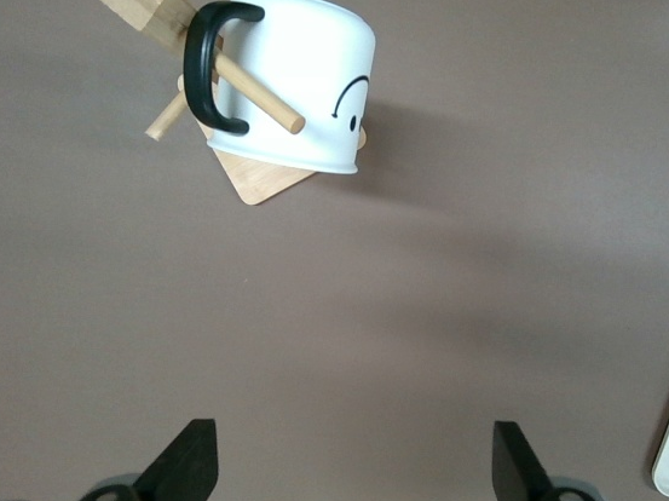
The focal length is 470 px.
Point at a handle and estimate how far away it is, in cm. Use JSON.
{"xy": [209, 18], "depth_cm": 21.6}
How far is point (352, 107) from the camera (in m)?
0.257
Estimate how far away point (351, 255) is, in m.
0.566
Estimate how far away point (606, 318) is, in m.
0.593
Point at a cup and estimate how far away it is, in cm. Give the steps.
Position in the image: (310, 49)
Edge pixels: (184, 63), (367, 90)
Size in pixels = √((367 - 184)² + (90 - 63)²) = 185 px
Physical size ≈ 9.4 cm
Depth = focal length × physical size / size in pixels = 470 × 9.4 / 185 = 23.9 cm
